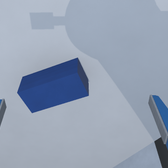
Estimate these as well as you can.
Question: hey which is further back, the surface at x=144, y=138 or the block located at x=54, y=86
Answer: surface at x=144, y=138

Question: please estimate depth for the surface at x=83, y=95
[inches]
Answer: 11

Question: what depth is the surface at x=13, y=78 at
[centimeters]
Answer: 30

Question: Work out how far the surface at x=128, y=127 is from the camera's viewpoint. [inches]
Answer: 14

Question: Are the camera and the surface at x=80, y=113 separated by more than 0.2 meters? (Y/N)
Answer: Y

